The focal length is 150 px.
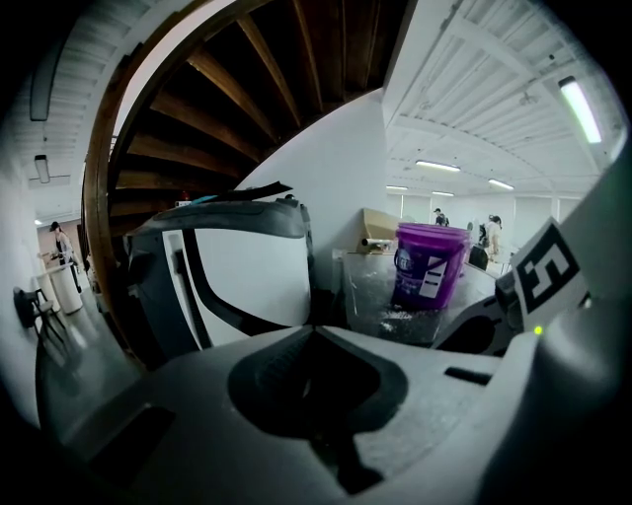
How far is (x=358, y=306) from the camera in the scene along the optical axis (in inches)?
10.95

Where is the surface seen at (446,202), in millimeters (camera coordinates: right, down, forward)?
(4938, -1838, 4234)

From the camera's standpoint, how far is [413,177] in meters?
3.673

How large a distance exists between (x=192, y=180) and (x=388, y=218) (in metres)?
1.916

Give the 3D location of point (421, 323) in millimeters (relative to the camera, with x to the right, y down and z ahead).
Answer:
(190, 124, 213)

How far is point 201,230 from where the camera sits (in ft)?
0.980

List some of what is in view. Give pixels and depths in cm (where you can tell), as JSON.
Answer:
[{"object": "wooden staircase", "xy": [216, 108]}, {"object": "washing machine", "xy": [237, 282], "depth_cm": 34.4}]

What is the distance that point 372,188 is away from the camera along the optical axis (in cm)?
141.9

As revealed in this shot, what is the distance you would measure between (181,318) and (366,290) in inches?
20.74

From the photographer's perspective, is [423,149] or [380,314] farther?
[423,149]

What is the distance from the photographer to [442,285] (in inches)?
8.96

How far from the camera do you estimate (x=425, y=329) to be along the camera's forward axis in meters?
0.196

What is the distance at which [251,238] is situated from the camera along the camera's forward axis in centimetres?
33.0

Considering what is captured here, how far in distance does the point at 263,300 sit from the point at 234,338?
0.492 ft

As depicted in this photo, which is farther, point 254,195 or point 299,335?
point 254,195

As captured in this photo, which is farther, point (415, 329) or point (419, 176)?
point (419, 176)

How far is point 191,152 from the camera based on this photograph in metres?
0.778

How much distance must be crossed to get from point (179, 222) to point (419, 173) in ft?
16.619
